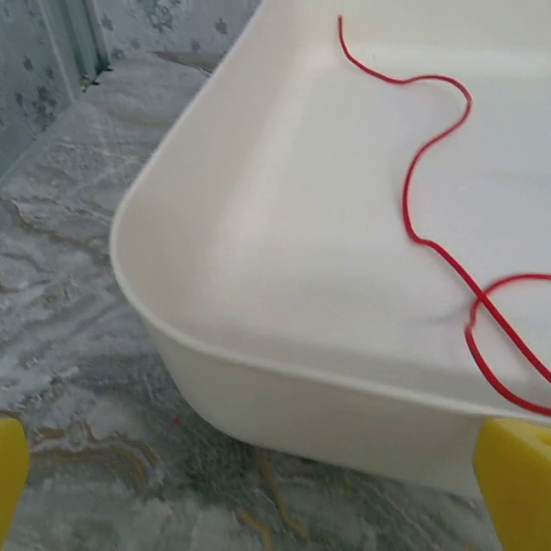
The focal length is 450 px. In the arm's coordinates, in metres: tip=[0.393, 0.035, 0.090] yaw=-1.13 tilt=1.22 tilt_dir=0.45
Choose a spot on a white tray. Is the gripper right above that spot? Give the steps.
White tray: at (307, 327)
Spot straight below the gripper: (256, 540)
Gap right in the picture ≈ 0.024 m
Gap up in the picture ≈ 0.083 m
Picture right, in the arm's axes = (cos(yaw), sin(yaw)) = (cos(-1.13), sin(-1.13)) = (0.427, -0.904)
Picture up, in the arm's axes = (-sin(yaw), cos(yaw)) = (0.904, 0.427)
Move = gap right × picture right + gap up × picture up = 0.024 × (0.427, -0.904) + 0.083 × (0.904, 0.427) = (0.085, 0.014) m
Goal = tip + move = (0.393, 0.035) + (0.085, 0.014) = (0.478, 0.049) m
Distance to move = √(0.085² + 0.014²) = 0.086 m
Lined up (within 0.02 m)? 0.086 ≥ 0.02, so no
